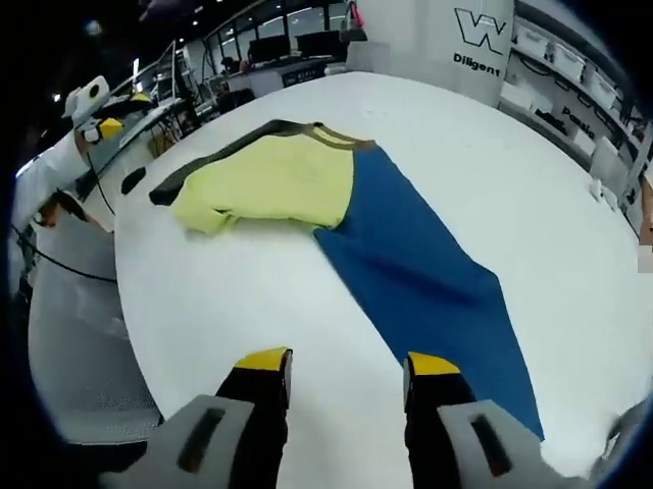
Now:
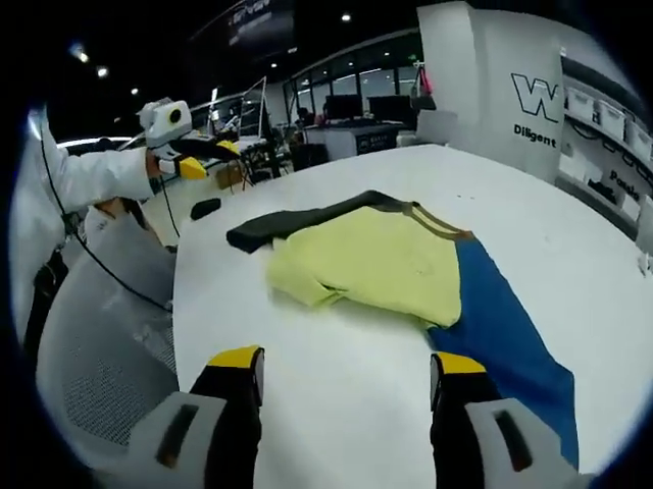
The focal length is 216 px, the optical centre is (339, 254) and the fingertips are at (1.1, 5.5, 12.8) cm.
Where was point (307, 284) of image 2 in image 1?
[204, 214]
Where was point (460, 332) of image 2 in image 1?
[350, 232]
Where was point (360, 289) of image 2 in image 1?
[245, 205]
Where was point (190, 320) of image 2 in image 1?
[134, 287]
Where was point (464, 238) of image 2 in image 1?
[365, 148]
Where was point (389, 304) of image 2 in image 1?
[271, 213]
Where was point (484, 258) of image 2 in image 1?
[384, 162]
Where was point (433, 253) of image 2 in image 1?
[327, 163]
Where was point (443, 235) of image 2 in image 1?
[340, 147]
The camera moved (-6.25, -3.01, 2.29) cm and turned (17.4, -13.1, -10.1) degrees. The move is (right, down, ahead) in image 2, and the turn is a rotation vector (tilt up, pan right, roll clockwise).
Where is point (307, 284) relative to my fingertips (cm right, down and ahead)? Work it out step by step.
Match in image 1: (204, 214)
Lens distortion: too large to triangulate
Depth ≈ 21.9 cm
Right of the camera = (x − centre x) × depth ÷ focal length = (307 − 339) × 21.9 ÷ 216 = -3.2 cm
Down from the camera = (y − centre y) × depth ÷ focal length = (284 − 254) × 21.9 ÷ 216 = 3.0 cm
Offset = (right, down, depth) − fingertips = (-3.2, 3.0, 21.9) − (1.1, 5.5, 12.8) = (-4.3, -2.5, 9.1) cm
Between the fingers? no
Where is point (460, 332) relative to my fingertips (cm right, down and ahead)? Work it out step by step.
Match in image 1: (350, 232)
Lens distortion: too large to triangulate
Depth ≈ 17.3 cm
Right of the camera ≈ 11.6 cm
Down from the camera ≈ 7.5 cm
Offset = (right, down, depth) − fingertips = (11.6, 7.5, 17.3) − (1.1, 5.5, 12.8) = (10.5, 2.0, 4.5) cm
Between the fingers? no
